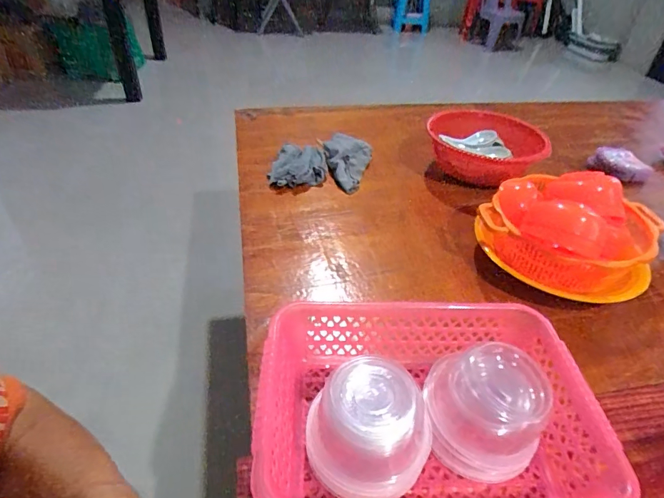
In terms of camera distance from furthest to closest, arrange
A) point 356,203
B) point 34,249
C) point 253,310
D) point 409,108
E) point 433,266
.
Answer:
point 34,249
point 409,108
point 356,203
point 433,266
point 253,310

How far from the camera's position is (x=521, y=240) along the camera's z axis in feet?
1.861

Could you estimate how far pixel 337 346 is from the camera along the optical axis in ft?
1.581

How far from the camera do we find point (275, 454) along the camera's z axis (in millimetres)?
352

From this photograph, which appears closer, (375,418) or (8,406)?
(8,406)

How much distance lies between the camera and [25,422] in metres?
0.291

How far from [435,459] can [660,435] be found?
0.830 ft

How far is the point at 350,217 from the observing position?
72.7 cm

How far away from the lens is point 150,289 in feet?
6.538

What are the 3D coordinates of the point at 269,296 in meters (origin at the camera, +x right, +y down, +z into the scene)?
(-0.087, 0.066, 0.575)

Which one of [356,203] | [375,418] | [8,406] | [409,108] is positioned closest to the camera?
[8,406]

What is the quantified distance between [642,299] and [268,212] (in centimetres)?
58.4

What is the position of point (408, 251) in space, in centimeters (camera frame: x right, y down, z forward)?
(12.0, 0.4, 65.1)

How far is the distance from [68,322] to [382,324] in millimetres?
1960

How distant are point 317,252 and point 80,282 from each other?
1.759m

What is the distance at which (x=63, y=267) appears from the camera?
1912 millimetres

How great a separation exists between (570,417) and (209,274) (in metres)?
1.837

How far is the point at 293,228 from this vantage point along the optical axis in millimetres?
693

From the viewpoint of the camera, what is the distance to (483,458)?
39.0 cm

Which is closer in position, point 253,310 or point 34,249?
point 253,310

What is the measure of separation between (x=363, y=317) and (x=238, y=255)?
5.467 ft

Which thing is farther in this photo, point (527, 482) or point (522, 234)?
point (522, 234)

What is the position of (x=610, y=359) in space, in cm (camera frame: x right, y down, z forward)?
(34.5, 13.7, 51.3)
